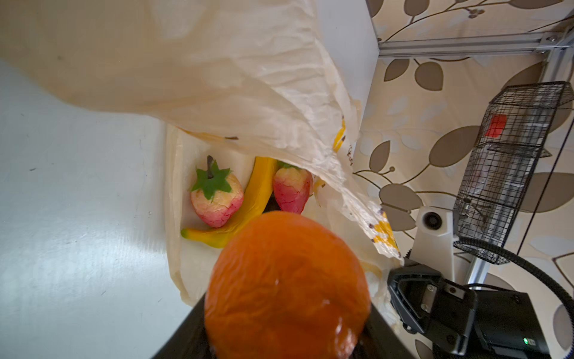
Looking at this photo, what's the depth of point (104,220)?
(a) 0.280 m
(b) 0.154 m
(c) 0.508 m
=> (b) 0.154 m
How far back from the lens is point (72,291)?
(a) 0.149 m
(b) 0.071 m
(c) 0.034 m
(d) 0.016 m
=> (a) 0.149 m
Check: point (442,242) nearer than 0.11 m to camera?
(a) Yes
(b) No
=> (b) No
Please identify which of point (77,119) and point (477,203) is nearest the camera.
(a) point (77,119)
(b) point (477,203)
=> (a) point (77,119)
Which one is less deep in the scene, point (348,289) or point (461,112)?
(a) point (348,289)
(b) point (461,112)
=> (a) point (348,289)
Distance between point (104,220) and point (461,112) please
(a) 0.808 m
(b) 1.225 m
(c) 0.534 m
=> (a) 0.808 m
